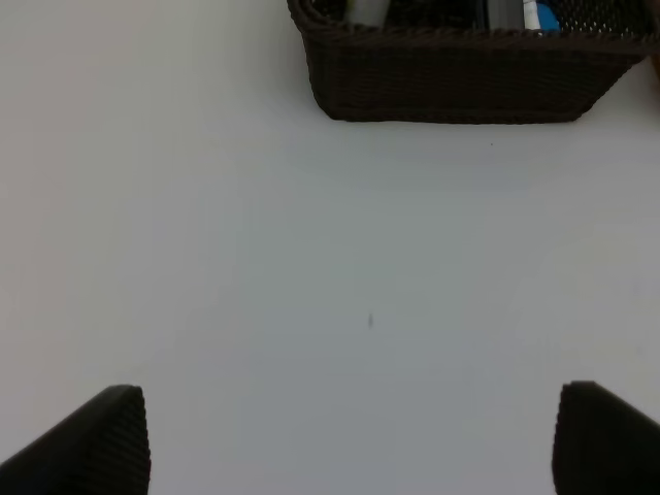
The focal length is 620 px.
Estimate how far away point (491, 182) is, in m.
0.512
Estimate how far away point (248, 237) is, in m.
0.444
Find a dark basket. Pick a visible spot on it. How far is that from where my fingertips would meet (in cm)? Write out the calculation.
Where the fingertips would meet: at (352, 403), depth ≈ 12.4 cm
Dark basket: at (454, 77), depth ≈ 47.8 cm
Forward = object depth - fingertip depth = 47.8 - 12.4 = 35.4 cm
Right of the fingertips ≈ 8.7 cm
Down from the fingertips ≈ -16.2 cm
Total distance = √(forward² + right² + down²) = √(35.4² + 8.7² + (-16.2)²) = 39.9 cm
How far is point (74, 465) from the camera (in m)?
0.093
